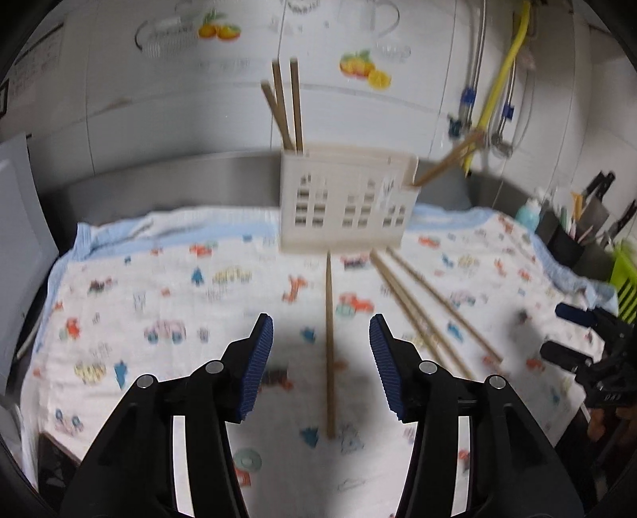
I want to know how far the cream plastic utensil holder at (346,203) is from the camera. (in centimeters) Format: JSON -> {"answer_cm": 30.3}
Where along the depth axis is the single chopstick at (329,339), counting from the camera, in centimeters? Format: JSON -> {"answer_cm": 24.2}
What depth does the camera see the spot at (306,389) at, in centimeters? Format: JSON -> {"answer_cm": 19.7}
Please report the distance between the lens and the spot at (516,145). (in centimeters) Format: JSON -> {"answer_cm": 48.2}
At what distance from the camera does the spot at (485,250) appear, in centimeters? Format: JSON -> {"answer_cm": 41.9}
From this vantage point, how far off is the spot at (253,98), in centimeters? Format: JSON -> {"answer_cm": 30.8}
